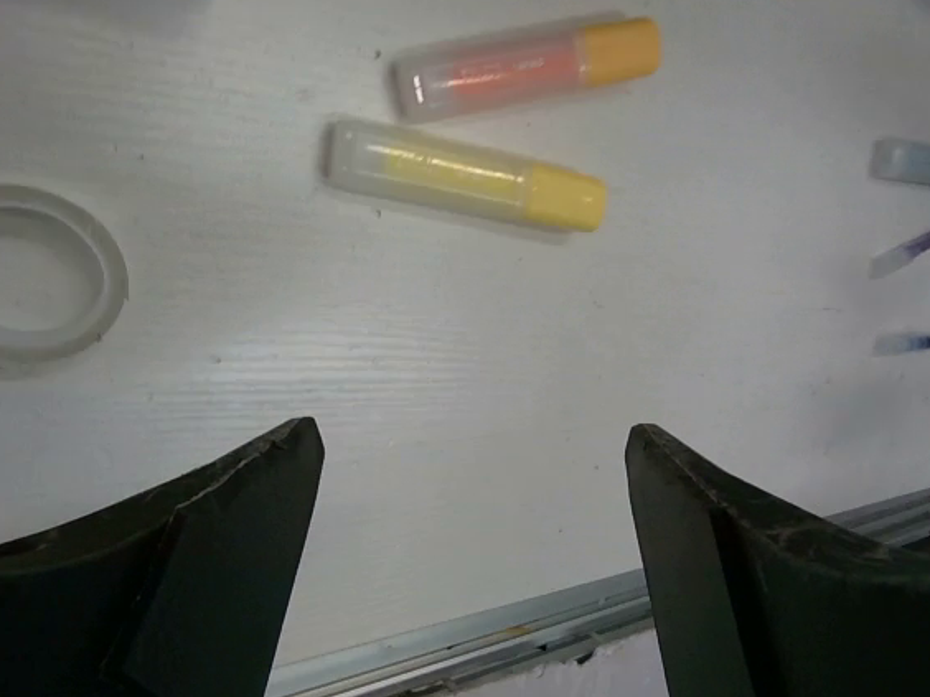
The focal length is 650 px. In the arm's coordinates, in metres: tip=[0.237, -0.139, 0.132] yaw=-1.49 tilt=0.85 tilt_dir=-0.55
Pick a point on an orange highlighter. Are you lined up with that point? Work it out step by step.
Orange highlighter: pixel (449, 81)
Where the gripper would land if lowered vertically: (308, 349)
Offset right in the picture ~ 0.053 m
Offset up in the picture ~ 0.097 m
Picture right, in the arm's axes = (cos(yaw), sin(yaw)) = (cos(-1.49), sin(-1.49)) = (0.081, -0.997)
Picture up, in the arm's axes = (-sin(yaw), cos(yaw)) = (0.997, 0.081)
Move = offset right * picture right + offset up * picture up = 0.053 * (0.081, -0.997) + 0.097 * (0.997, 0.081) = (0.101, -0.045) m
Target = tip + move = (0.237, -0.139) + (0.101, -0.045) = (0.338, -0.184) m
Length of the move = sqrt(0.101**2 + (-0.045)**2) = 0.111 m
Lined up (within 0.02 m)? 0.111 >= 0.02, so no
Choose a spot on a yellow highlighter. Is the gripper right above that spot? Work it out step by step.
Yellow highlighter: pixel (383, 160)
Where the gripper would land if lowered vertically: (308, 349)
Offset right in the picture ~ 0.029 m
Offset up in the picture ~ 0.069 m
Picture right, in the arm's axes = (cos(yaw), sin(yaw)) = (cos(-1.49), sin(-1.49)) = (0.081, -0.997)
Picture up, in the arm's axes = (-sin(yaw), cos(yaw)) = (0.997, 0.081)
Move = offset right * picture right + offset up * picture up = 0.029 * (0.081, -0.997) + 0.069 * (0.997, 0.081) = (0.071, -0.023) m
Target = tip + move = (0.237, -0.139) + (0.071, -0.023) = (0.308, -0.162) m
Length of the move = sqrt(0.071**2 + (-0.023)**2) = 0.075 m
Lined up (within 0.02 m)? 0.075 >= 0.02, so no
